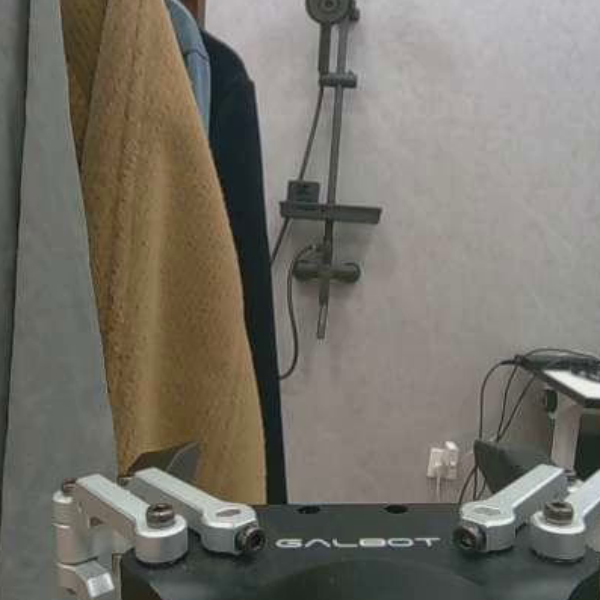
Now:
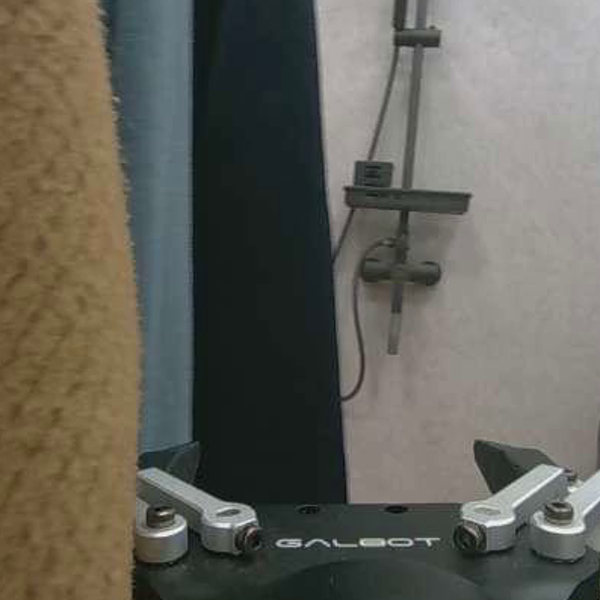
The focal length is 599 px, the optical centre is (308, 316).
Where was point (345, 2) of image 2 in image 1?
[279, 47]
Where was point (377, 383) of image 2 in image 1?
[308, 363]
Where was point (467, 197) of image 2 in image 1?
[380, 210]
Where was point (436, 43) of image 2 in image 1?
[353, 84]
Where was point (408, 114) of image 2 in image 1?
[331, 142]
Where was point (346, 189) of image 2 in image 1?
[281, 203]
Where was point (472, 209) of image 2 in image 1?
[384, 220]
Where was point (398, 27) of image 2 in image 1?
[322, 72]
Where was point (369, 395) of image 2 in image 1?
[302, 373]
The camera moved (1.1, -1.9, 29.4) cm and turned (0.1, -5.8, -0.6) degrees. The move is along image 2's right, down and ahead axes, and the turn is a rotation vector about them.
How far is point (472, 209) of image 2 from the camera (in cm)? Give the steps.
Match in image 1: (384, 220)
Lens distortion: small
Corrected for the turn = (384, 220) rotated by (-0.1, 5.8, 0.6) degrees = (448, 220)
Shift in x = 448 - 472 = -24 px
Pixels from centre = 448 - 308 = 140 px
Depth = (focal length * move right - pixels from centre * move ahead) / shift = (599 * 1.1 - 140 * 29.4) / (-24) = (658.9 - 4116) / (-24) = -3457.1 / (-24) = 144.0 cm
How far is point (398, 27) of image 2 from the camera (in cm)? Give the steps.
Match in image 1: (322, 72)
Lens distortion: small
Corrected for the turn = (322, 72) rotated by (-0.1, 5.8, 0.6) degrees = (386, 72)
Shift in y = 72 - 27 = 45 px
Pixels from centre = 72 - 316 = -244 px
Depth = (focal length * move down - pixels from centre * move ahead) / shift = (599 * (-1.9) - (-244) * 29.4) / 45 = (-1138.1 - (-7173.6)) / 45 = 6035.5 / 45 = 134.1 cm
